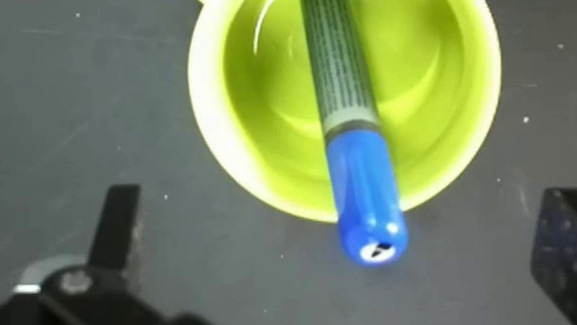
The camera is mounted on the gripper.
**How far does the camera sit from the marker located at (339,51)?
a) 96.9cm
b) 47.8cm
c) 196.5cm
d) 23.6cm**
d) 23.6cm

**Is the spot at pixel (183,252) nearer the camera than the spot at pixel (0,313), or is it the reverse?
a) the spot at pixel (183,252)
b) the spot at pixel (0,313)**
b) the spot at pixel (0,313)

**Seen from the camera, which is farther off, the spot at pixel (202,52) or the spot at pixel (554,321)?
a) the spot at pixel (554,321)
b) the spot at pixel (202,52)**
a) the spot at pixel (554,321)

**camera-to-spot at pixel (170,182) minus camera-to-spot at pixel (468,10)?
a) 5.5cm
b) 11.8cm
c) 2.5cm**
b) 11.8cm

